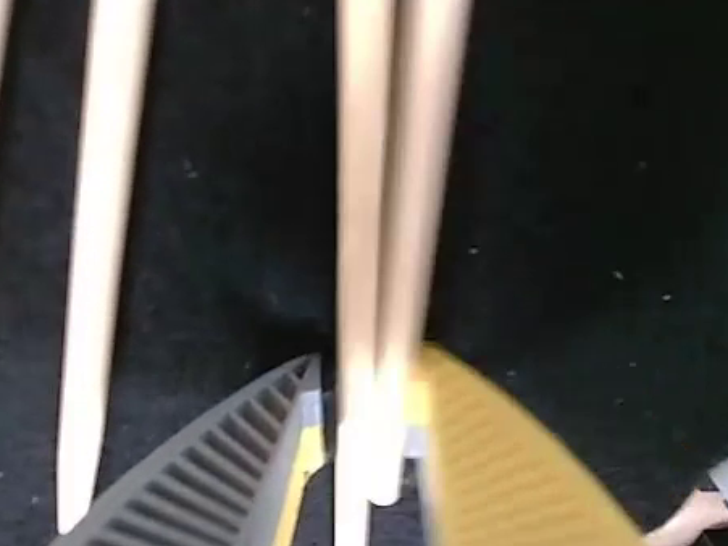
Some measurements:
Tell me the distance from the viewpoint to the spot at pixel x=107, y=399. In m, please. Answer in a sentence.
Its depth is about 0.110 metres.
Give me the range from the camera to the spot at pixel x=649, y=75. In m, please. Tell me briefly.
Looks like 0.096 metres.
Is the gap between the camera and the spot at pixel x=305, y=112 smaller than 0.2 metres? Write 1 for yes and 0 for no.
1
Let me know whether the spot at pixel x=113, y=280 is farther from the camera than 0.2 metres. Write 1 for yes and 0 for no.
0
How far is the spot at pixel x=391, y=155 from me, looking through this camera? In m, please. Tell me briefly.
About 0.096 metres.
